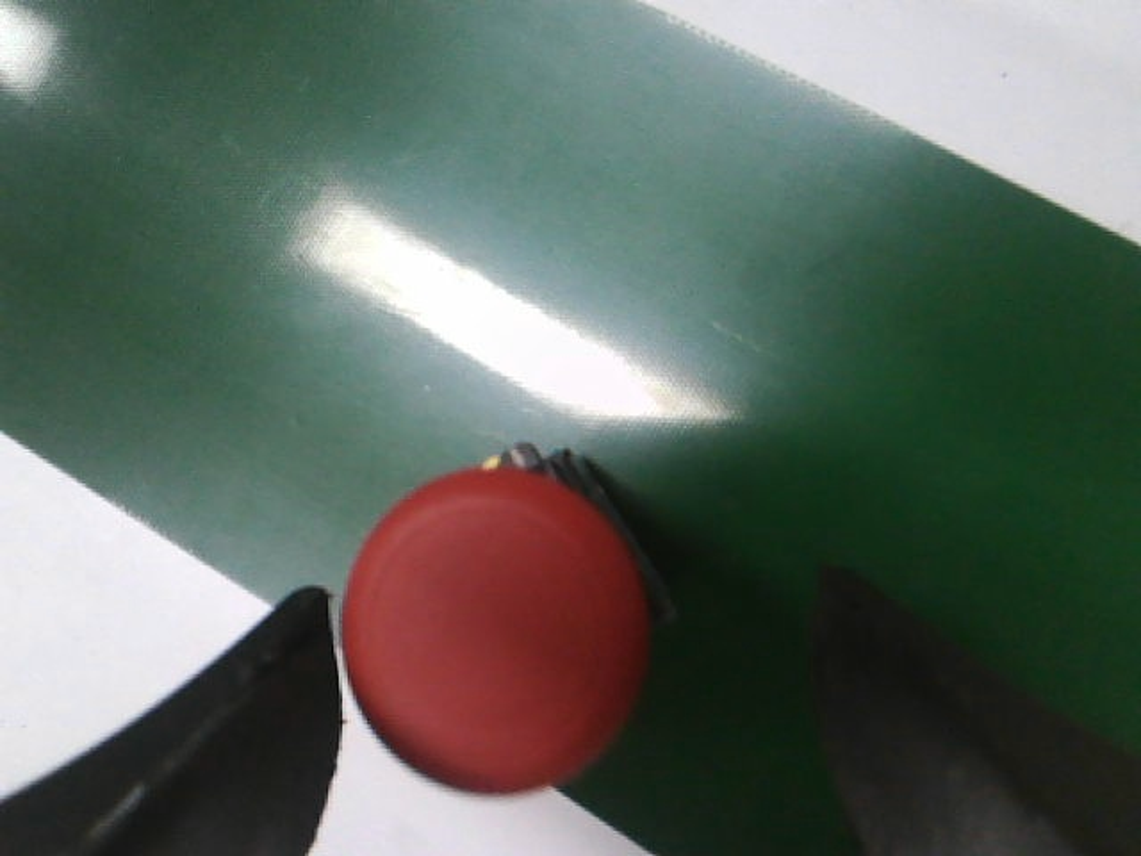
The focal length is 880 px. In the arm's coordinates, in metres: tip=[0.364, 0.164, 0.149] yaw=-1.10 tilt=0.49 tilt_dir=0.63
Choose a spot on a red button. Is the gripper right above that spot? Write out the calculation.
Red button: at (496, 616)
Where the gripper would land: (587, 648)
Error right in the image ~ -0.009 m
Error up in the image ~ 0.007 m
Image right, in the arm's axes = (cos(yaw), sin(yaw)) = (cos(-1.10), sin(-1.10)) = (0.454, -0.891)
Image up, in the arm's axes = (-sin(yaw), cos(yaw)) = (0.891, 0.454)
Move = error right * image right + error up * image up = -0.009 * (0.454, -0.891) + 0.007 * (0.891, 0.454) = (0.002, 0.011) m
New position = tip + move = (0.364, 0.164) + (0.002, 0.011) = (0.366, 0.175) m
Length of the move = sqrt(0.002**2 + 0.011**2) = 0.011 m
Lined up (within 0.02 m)? 0.011 < 0.02, so yes
